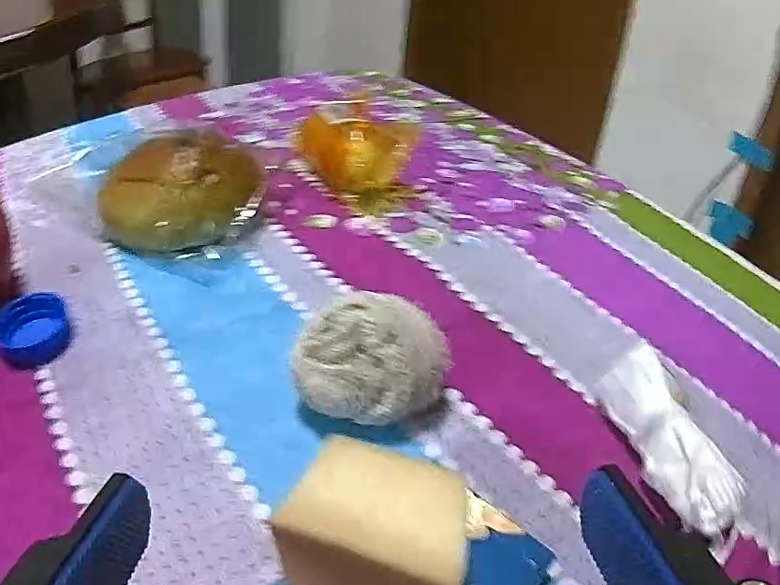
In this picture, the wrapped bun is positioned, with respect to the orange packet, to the left.
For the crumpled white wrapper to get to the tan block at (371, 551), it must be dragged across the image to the left.
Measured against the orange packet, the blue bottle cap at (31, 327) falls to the left in the image.
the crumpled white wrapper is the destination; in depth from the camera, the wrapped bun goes closer
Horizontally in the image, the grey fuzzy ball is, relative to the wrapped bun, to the right.
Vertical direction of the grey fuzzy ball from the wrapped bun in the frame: down
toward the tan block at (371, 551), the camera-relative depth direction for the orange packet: closer
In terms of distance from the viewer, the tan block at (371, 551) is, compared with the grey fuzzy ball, closer.
